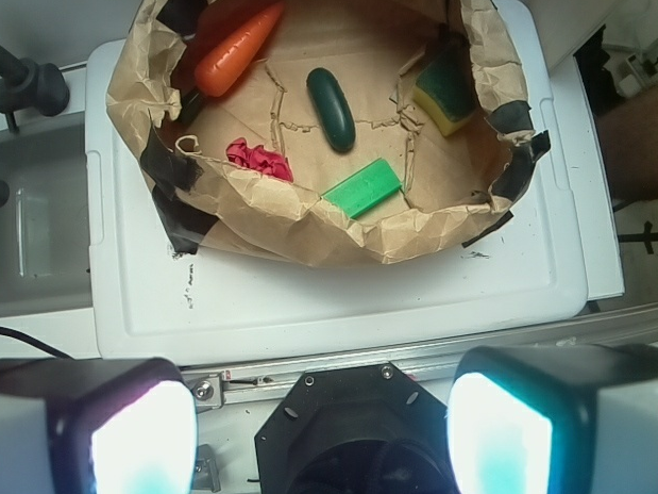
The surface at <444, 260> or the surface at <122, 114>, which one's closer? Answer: The surface at <122, 114>, it seems.
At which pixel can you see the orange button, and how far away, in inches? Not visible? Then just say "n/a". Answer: n/a
